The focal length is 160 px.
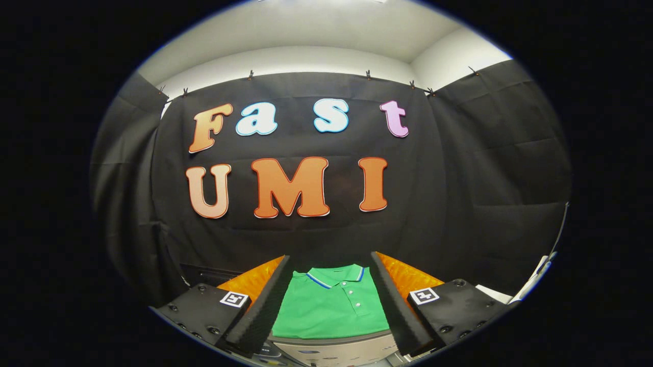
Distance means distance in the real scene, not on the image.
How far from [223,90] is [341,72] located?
856 millimetres

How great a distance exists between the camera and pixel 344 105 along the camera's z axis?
0.874 metres

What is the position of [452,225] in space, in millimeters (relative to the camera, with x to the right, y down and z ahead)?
(825, 304, 856)

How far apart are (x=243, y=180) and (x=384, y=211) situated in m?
0.788

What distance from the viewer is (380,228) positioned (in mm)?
866

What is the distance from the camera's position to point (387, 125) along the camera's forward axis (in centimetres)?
91.2

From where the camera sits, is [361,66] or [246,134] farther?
[361,66]

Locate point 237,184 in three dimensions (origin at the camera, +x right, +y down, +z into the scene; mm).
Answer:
(-484, -10, 758)

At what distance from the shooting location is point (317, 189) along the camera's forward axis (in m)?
0.819

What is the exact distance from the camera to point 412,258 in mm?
886

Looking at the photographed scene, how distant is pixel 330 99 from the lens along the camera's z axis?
86.2 centimetres

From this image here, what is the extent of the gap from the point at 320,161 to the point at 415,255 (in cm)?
90.5

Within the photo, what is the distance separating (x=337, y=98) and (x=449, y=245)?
4.425 feet

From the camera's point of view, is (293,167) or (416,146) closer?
(293,167)

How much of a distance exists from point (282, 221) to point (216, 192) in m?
0.420

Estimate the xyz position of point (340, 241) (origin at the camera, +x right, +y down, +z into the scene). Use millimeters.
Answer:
(50, 339, 831)

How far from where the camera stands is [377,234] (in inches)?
33.96

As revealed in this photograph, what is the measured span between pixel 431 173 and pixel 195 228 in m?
1.556

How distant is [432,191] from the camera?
3.053 feet

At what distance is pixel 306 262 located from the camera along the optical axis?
0.798 m

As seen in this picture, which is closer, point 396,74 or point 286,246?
point 286,246
